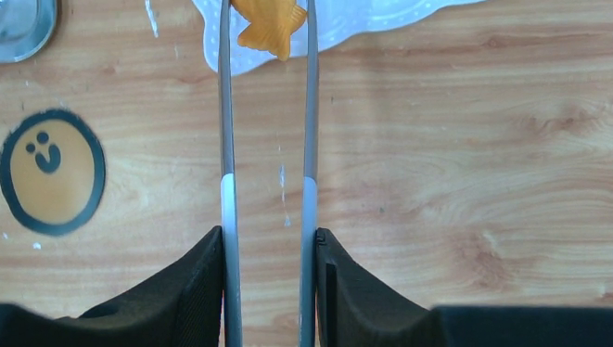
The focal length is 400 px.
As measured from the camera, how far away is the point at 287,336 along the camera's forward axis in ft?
0.91

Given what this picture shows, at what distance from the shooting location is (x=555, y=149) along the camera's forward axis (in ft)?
0.88

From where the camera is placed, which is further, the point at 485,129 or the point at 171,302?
the point at 485,129

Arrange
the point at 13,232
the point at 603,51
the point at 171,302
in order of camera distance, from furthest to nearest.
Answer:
the point at 13,232, the point at 603,51, the point at 171,302

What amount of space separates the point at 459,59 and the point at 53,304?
338mm

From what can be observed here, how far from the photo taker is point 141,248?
281mm

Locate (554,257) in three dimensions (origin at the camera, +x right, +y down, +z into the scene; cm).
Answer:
(16.5, 5.6, 26.9)

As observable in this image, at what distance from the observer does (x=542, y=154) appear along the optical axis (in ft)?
0.88

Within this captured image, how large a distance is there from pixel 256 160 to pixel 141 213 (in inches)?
3.63

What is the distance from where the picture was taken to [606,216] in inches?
10.51

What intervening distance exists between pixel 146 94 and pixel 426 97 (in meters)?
0.19

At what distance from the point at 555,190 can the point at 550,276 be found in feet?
0.19

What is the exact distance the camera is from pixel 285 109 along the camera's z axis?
0.899ft

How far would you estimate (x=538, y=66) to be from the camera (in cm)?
26.6

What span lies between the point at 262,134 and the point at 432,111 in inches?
4.52

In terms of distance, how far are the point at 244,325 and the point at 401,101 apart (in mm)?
190

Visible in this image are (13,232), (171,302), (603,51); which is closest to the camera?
(171,302)

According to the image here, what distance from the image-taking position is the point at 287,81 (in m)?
0.27

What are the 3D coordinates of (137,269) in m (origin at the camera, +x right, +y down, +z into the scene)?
(-0.123, 0.070, 0.282)

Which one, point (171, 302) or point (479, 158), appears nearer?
point (171, 302)

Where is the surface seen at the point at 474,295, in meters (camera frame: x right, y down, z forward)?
(0.114, 0.083, 0.272)

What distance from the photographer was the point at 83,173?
11.05 inches

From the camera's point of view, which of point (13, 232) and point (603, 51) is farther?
point (13, 232)
